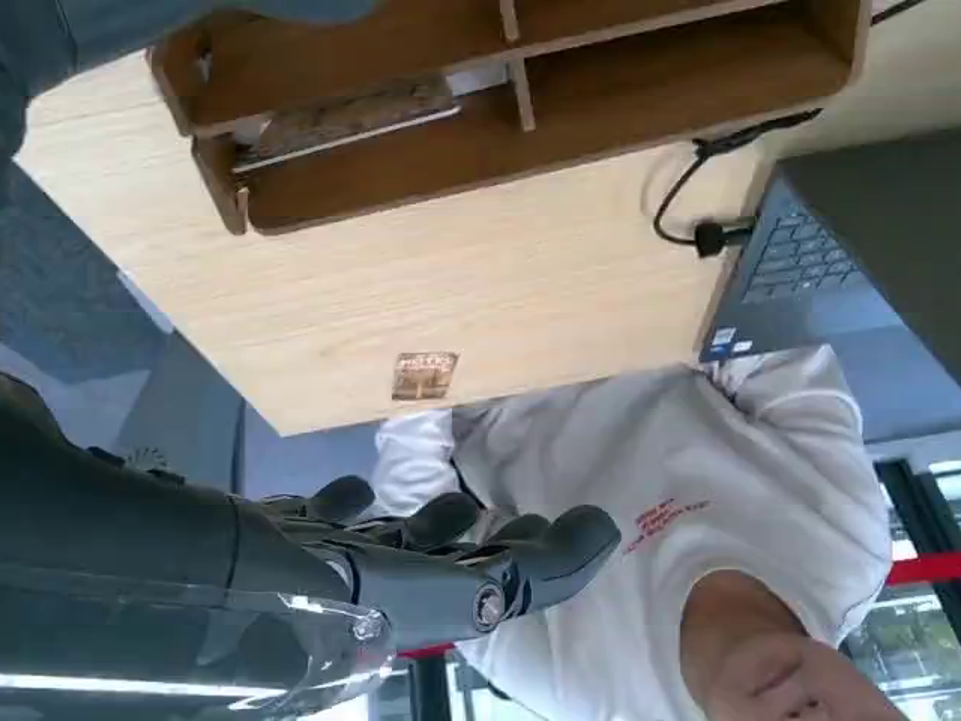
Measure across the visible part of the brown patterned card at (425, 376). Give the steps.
True span ~ 5.1 cm
Edges: (395, 376), (451, 376)
Span in pixels = 451 - 395 = 56 px
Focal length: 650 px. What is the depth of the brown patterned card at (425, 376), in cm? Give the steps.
Distance from the camera = focal length * true span / span in pixels = 650 * 5.1 / 56 = 59.2 cm
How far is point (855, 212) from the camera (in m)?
0.362
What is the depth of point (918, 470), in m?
3.413
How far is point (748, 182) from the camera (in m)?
0.424
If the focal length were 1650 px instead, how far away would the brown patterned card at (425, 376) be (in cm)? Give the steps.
Distance from the camera = focal length * true span / span in pixels = 1650 * 5.1 / 56 = 150.3 cm
